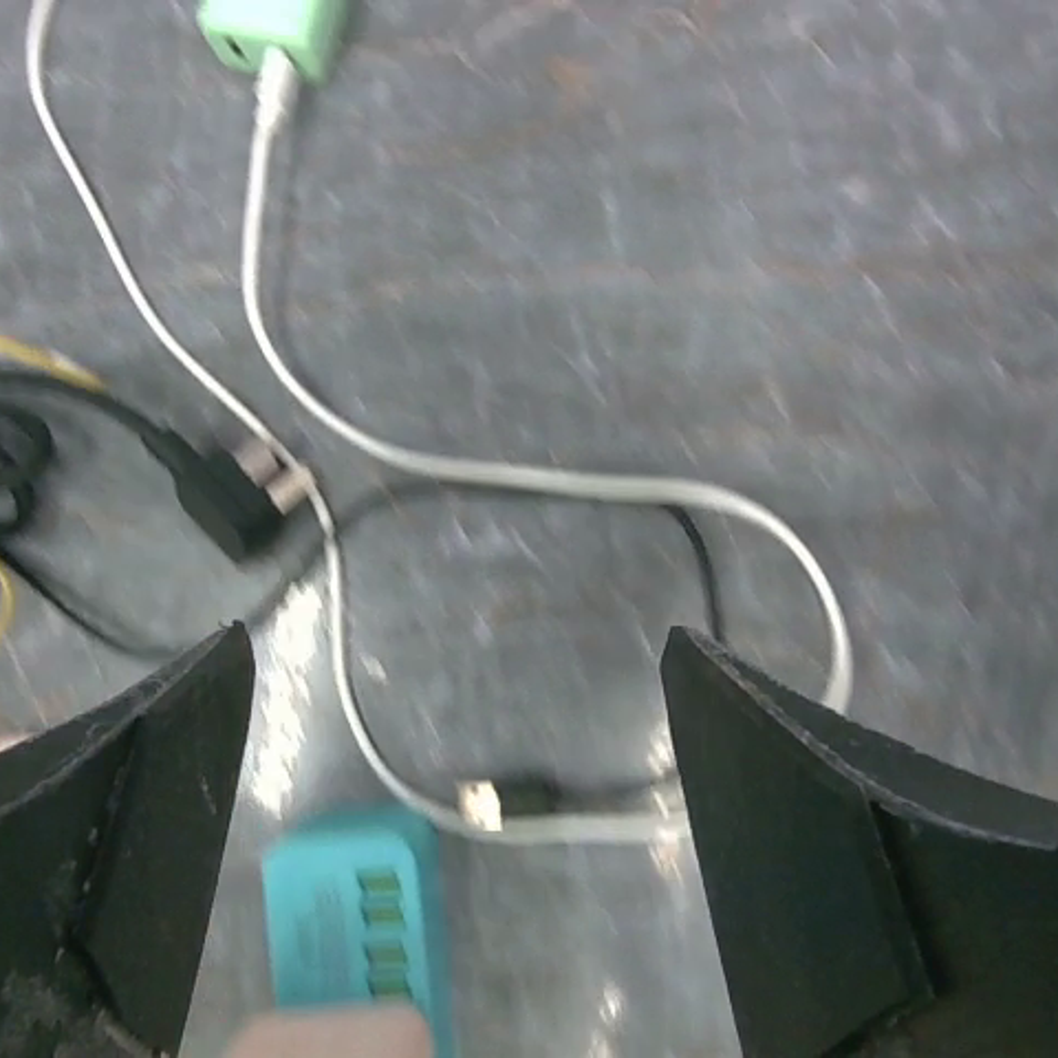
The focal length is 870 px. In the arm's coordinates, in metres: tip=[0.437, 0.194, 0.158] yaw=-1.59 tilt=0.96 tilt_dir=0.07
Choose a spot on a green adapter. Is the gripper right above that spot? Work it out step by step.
Green adapter: at (314, 49)
Where the gripper would land: (514, 629)
Offset right in the image ~ -0.065 m
Offset up in the image ~ 0.196 m
Image right, in the arm's axes = (cos(yaw), sin(yaw)) = (cos(-1.59), sin(-1.59)) = (-0.019, -1.000)
Image up, in the arm's axes = (-sin(yaw), cos(yaw)) = (1.000, -0.019)
Move = offset right * image right + offset up * image up = -0.065 * (-0.019, -1.000) + 0.196 * (1.000, -0.019) = (0.197, 0.061) m
Goal = tip + move = (0.437, 0.194) + (0.197, 0.061) = (0.634, 0.255) m
Distance to move = sqrt(0.197**2 + 0.061**2) = 0.206 m
Lined up (within 0.02 m)? 0.206 >= 0.02, so no
